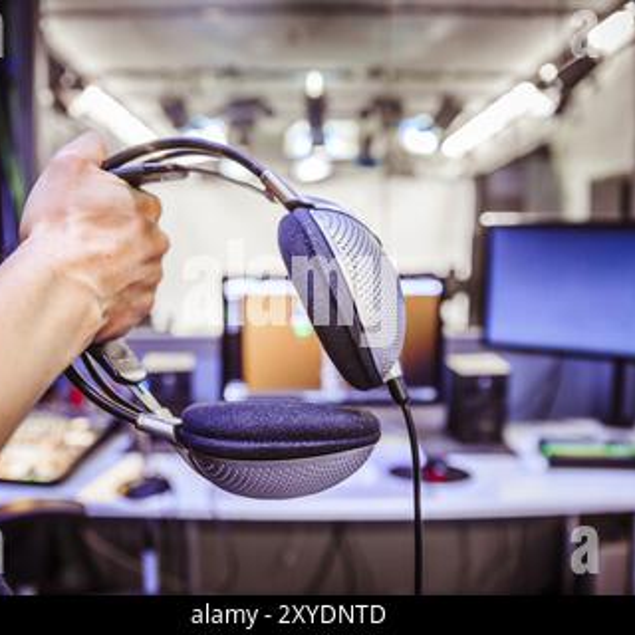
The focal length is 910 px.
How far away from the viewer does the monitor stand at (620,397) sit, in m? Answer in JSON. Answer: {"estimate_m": 2.29}
